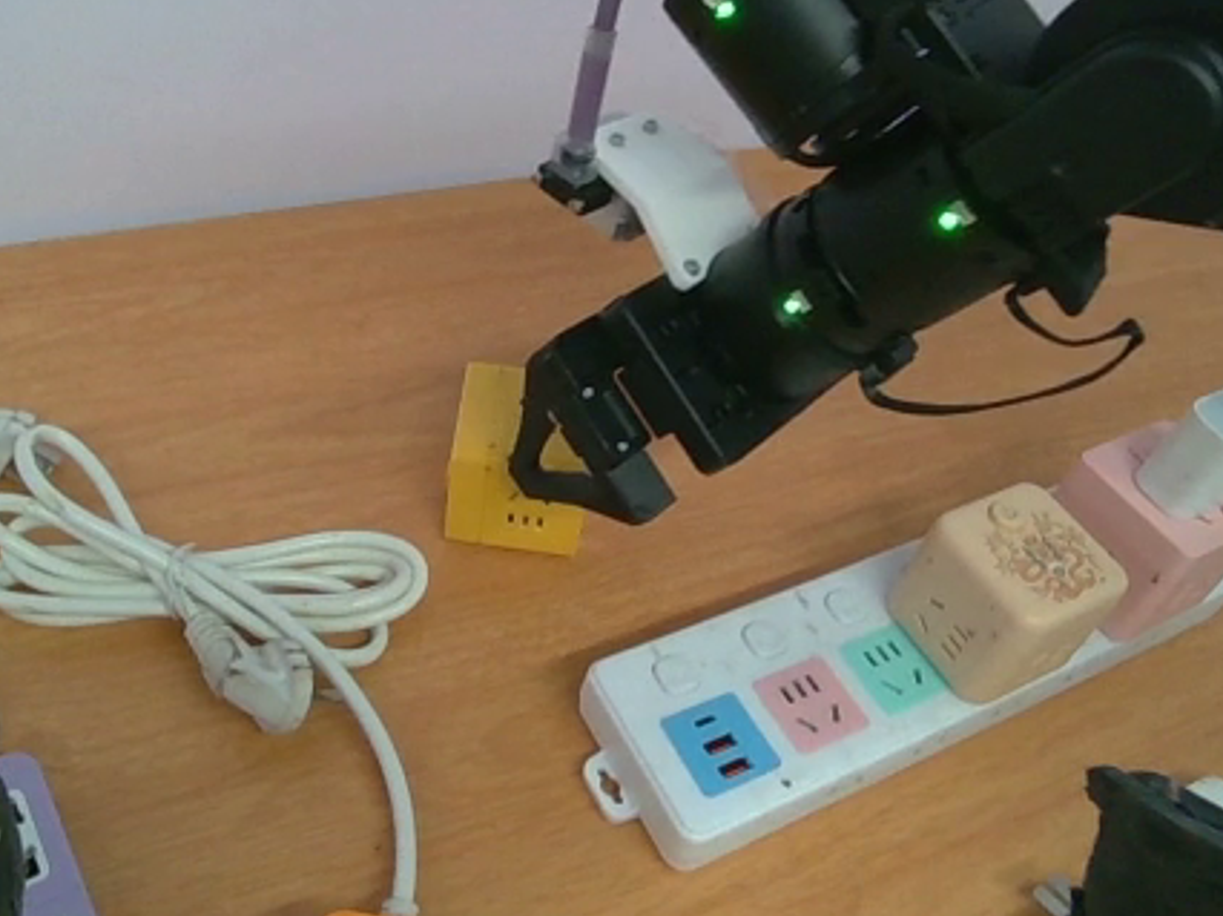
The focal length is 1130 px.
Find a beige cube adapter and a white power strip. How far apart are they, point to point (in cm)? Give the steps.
Beige cube adapter: pixel (1006, 587), depth ≈ 40.1 cm
White power strip: pixel (776, 707), depth ≈ 42.2 cm
Offset across the image ≈ 9.2 cm
Depth offset = 42.2 − 40.1 = 2.1 cm
Total distance = √(offset across the image² + depth offset²) = √(9.2² + 2.1²) = 9.4 cm
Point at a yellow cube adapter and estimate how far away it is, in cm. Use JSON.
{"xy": [489, 512], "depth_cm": 47.8}
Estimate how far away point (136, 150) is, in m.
0.598
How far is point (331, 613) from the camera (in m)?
0.443
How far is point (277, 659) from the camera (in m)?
0.413
